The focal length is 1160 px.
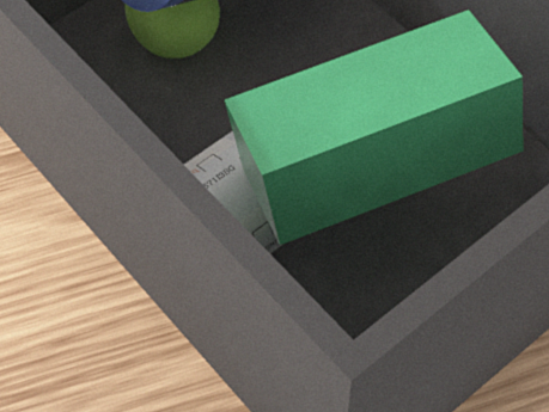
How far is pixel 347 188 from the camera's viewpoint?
57.6cm

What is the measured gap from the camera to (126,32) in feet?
2.52

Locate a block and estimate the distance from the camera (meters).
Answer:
[377,124], 0.559 meters

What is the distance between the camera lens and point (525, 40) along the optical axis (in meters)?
0.67

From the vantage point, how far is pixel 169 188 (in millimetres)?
506

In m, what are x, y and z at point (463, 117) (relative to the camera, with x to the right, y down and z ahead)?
(0.093, -0.044, 0.570)

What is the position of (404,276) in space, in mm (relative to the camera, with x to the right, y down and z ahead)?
(75, 41, 670)

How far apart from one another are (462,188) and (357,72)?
147 millimetres

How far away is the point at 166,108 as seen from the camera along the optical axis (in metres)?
0.73

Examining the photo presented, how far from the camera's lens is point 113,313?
2.177 ft

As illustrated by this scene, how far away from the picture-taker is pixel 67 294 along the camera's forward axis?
670mm

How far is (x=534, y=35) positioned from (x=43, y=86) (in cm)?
27.7

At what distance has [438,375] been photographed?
55.0cm

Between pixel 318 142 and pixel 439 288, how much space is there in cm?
11.2

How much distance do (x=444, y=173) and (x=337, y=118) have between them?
0.223 feet
